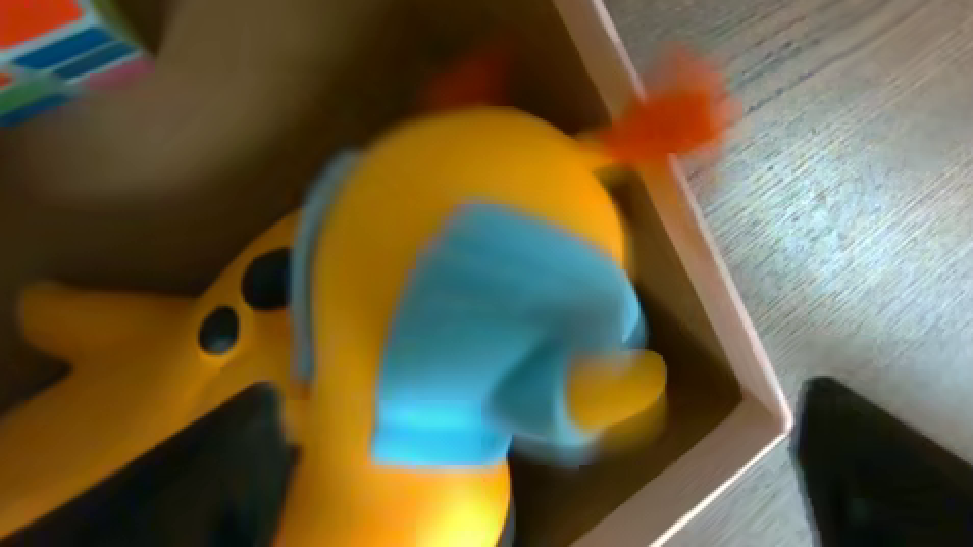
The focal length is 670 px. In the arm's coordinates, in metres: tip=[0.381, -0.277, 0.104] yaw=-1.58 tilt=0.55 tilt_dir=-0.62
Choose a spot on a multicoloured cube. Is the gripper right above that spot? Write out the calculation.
Multicoloured cube: at (13, 39)
Spot straight below the gripper: (420, 286)
Gap right in the image ≈ -0.082 m
Gap up in the image ≈ 0.057 m
Image right, in the arm's axes = (cos(yaw), sin(yaw)) = (cos(-1.58), sin(-1.58)) = (-0.009, -1.000)
Image up, in the arm's axes = (-sin(yaw), cos(yaw)) = (1.000, -0.009)
Move = gap right · image right + gap up · image up = -0.082 · (-0.009, -1.000) + 0.057 · (1.000, -0.009) = (0.058, 0.081) m
Target = tip + move = (0.381, -0.277) + (0.058, 0.081) = (0.439, -0.196) m
Distance to move = √(0.058² + 0.081²) = 0.100 m
Lined up (within 0.02 m)? 0.100 ≥ 0.02, so no
